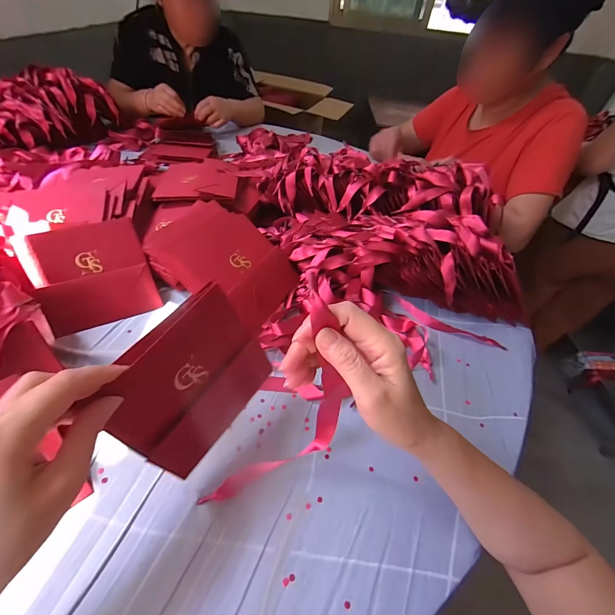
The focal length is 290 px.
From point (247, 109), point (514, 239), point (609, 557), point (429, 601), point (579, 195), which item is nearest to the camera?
point (429, 601)

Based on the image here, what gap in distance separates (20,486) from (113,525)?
168 mm

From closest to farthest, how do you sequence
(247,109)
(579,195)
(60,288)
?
(60,288), (579,195), (247,109)

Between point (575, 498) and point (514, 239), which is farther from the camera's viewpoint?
point (575, 498)

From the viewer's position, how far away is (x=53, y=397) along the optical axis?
6.67 inches

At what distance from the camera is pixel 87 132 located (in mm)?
820

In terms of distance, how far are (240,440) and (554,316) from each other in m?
1.372

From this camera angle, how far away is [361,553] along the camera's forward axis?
274 millimetres

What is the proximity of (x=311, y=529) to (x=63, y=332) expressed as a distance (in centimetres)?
40.5

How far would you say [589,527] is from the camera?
1.230m

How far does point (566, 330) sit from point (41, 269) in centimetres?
164.2

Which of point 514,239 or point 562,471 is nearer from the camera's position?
point 514,239

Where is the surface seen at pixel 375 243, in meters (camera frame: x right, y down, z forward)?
(0.103, -0.097, 0.445)

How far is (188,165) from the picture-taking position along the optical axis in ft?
1.894

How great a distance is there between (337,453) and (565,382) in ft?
5.015

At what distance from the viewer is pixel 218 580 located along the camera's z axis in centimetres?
25.3

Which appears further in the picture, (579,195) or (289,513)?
(579,195)

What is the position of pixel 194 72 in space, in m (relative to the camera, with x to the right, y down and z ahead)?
(-0.395, -0.826, 1.032)

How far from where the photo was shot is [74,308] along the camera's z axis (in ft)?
1.332

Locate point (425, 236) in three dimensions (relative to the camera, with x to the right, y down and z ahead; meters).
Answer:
(0.183, -0.109, 0.454)

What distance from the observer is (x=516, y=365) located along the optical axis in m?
0.436

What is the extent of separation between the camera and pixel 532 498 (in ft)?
0.843

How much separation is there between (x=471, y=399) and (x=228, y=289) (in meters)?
0.359
